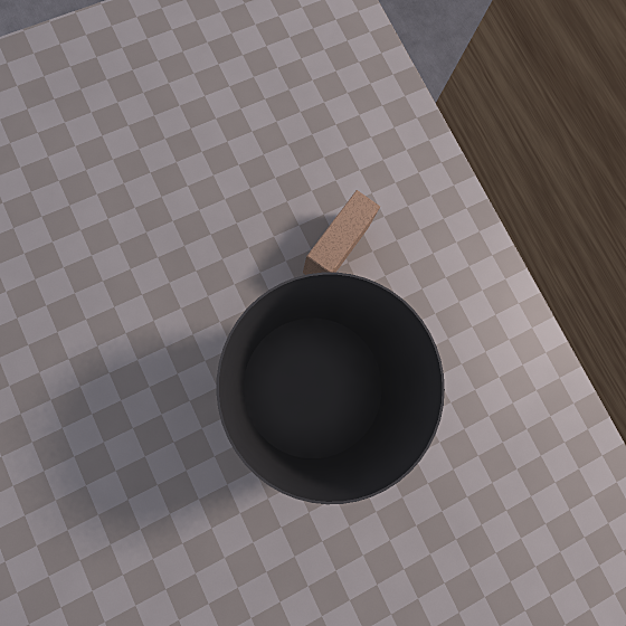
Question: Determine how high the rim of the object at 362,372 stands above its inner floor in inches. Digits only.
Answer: 5.0

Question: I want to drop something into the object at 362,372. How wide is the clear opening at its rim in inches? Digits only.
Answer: 4.6

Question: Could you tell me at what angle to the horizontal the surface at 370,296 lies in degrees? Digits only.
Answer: 89

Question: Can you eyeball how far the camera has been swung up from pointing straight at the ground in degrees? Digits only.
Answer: 10

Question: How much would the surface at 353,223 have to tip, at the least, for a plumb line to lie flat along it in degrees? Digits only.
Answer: 90

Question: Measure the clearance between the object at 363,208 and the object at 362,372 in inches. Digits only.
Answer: 0.9

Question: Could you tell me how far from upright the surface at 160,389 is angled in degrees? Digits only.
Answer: 90

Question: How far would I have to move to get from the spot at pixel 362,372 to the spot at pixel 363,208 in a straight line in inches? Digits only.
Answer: 5.0

